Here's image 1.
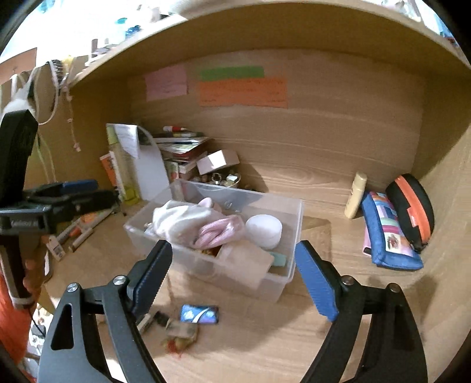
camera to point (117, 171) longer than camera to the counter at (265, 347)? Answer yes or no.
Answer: Yes.
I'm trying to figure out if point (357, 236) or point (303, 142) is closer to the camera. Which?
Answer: Point (357, 236).
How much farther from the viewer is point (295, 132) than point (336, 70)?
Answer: 10.7 cm.
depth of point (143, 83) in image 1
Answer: 40.8 cm.
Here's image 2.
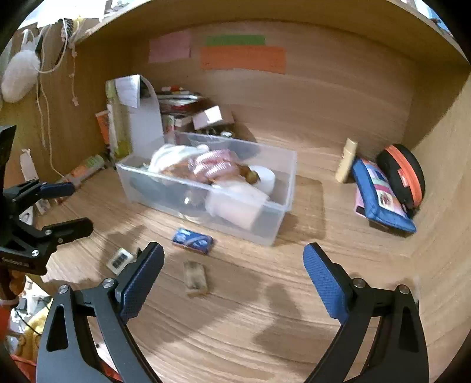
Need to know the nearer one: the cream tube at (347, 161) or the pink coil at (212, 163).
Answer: The pink coil.
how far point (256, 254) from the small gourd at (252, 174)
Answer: 10.6 cm.
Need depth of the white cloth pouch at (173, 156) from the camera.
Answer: 22.4 cm.
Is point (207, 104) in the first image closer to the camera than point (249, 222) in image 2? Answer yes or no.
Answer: No.
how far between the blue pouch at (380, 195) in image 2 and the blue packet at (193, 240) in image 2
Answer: 30.1 cm.
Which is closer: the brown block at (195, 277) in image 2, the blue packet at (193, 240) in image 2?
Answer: The brown block.
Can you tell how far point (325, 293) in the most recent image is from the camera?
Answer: 7.4 cm.
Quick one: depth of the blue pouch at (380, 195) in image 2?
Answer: 22.8 cm.
